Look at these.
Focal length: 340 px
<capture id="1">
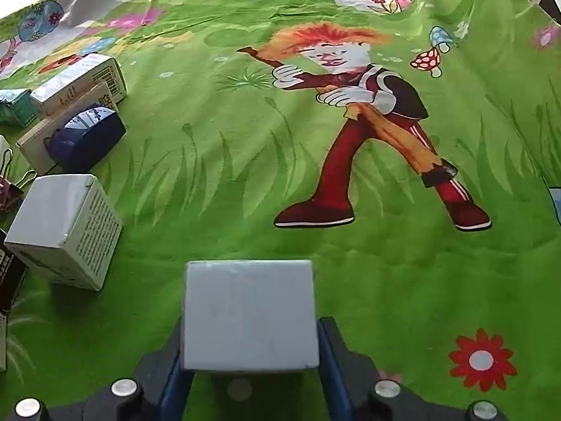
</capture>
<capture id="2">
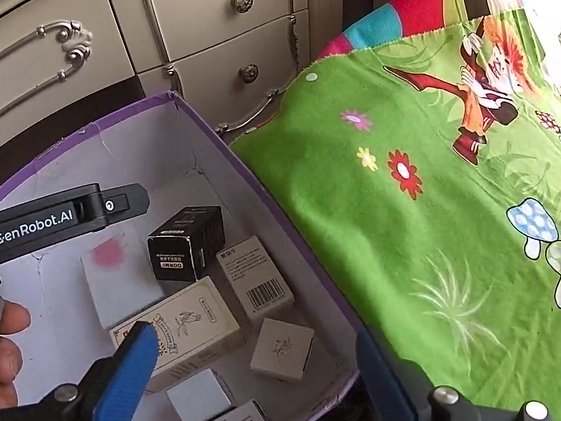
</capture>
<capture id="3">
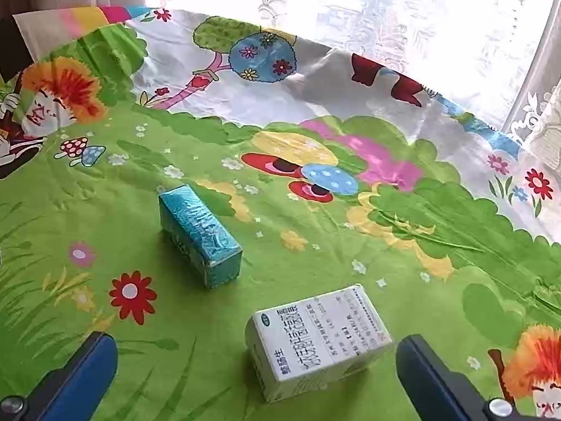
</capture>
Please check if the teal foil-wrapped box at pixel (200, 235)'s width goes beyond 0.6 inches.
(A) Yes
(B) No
(A)
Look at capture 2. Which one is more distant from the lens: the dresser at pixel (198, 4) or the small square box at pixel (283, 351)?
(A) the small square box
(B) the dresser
(B)
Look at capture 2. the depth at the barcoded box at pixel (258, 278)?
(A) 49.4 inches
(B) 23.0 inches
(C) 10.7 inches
(C)
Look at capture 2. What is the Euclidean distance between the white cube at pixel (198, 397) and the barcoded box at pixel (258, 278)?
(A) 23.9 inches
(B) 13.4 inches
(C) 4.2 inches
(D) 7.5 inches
(C)
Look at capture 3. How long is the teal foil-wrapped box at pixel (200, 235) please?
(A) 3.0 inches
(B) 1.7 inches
(A)
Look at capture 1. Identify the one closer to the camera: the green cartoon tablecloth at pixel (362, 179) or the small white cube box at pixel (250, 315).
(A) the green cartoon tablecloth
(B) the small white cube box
(B)
